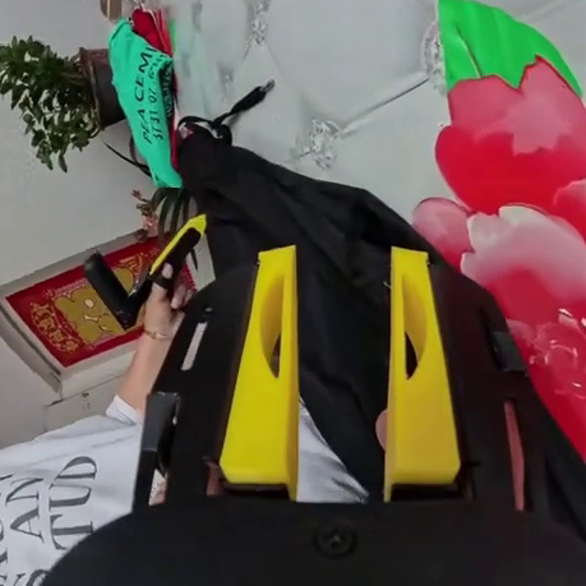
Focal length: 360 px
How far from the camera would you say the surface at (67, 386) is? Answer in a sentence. Looking through the camera, the surface at (67, 386) is about 253.2 cm away.
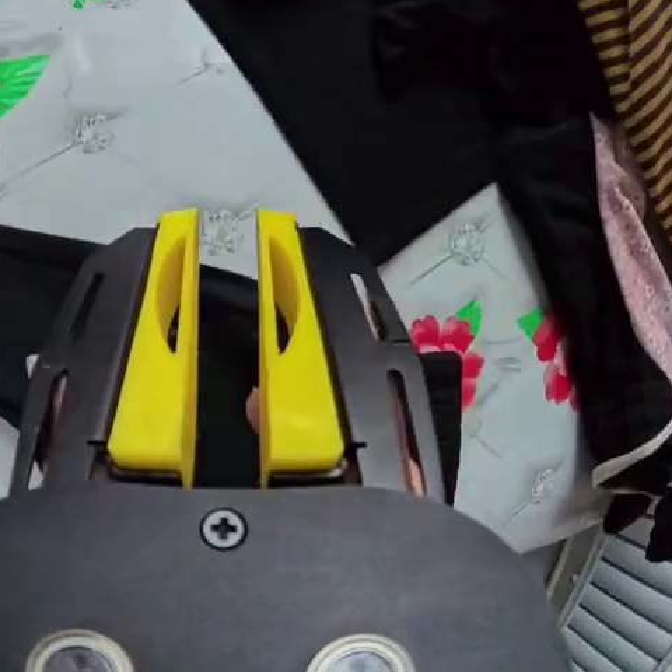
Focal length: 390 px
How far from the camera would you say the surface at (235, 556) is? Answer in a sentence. Looking through the camera, the surface at (235, 556) is about 5.1 cm away.
